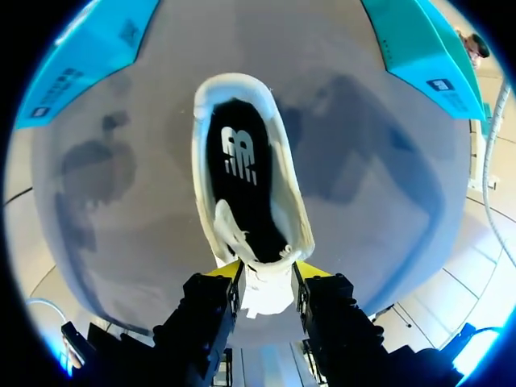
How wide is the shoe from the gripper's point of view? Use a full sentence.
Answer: The true width of the shoe is 7.4 centimetres.
